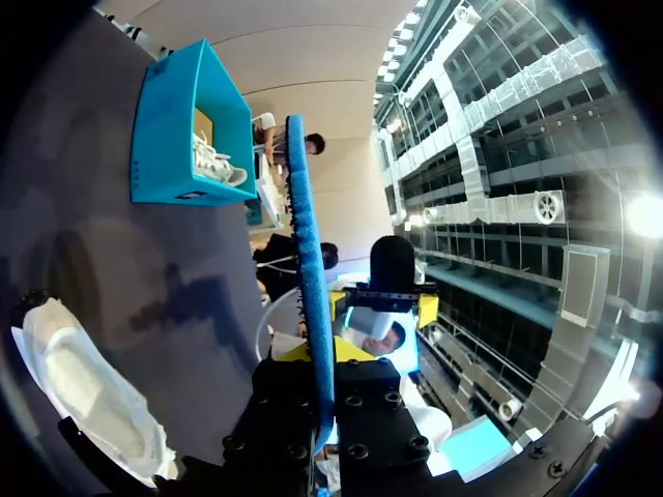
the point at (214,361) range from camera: 0.45 m
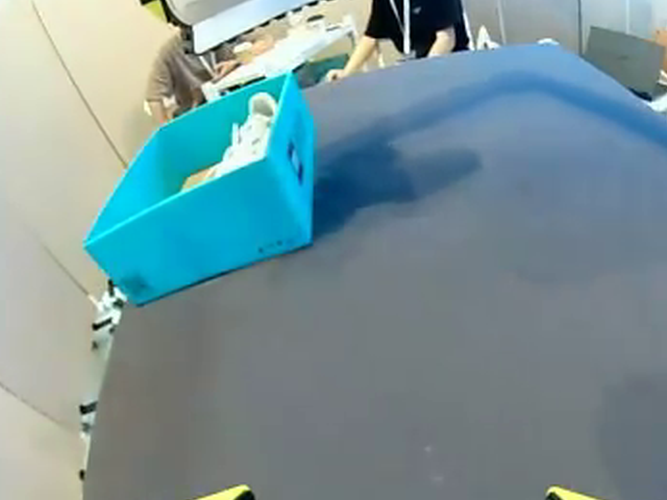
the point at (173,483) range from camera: 0.35 m
